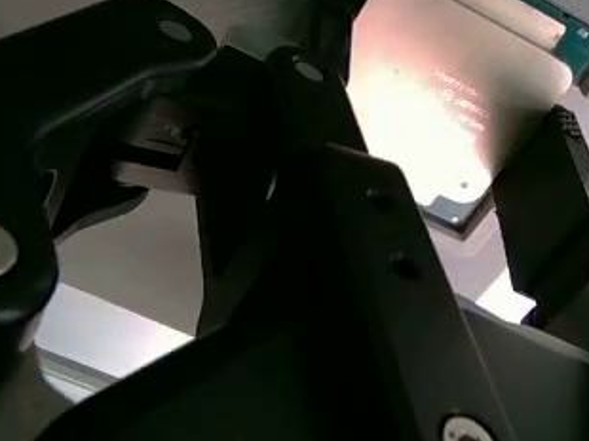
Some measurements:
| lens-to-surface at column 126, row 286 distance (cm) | 20.6 |
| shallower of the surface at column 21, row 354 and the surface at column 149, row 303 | surface at column 21, row 354 |
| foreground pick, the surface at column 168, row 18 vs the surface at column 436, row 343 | surface at column 436, row 343 |
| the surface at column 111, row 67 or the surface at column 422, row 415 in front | surface at column 422, row 415 |
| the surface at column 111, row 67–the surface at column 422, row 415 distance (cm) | 6.0 |
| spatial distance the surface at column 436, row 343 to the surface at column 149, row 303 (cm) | 14.6 |
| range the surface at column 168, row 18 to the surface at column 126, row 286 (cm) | 10.9 |
